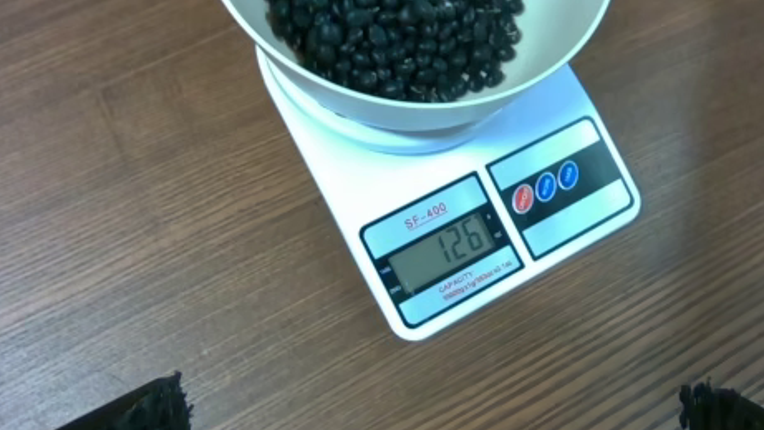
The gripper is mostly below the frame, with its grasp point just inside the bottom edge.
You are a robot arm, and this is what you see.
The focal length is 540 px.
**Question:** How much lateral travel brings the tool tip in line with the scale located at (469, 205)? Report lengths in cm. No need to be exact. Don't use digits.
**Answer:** Right: one centimetre.

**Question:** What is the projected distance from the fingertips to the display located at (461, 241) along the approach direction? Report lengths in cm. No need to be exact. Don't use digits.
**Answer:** Seventeen centimetres.

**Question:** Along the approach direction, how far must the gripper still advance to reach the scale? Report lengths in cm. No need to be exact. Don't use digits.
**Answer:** Eighteen centimetres.

